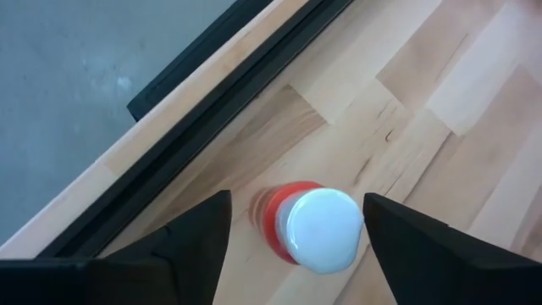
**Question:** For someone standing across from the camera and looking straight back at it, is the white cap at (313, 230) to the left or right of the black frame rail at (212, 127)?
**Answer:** left

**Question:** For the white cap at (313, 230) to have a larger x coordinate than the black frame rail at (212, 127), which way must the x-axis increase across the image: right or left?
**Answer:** right

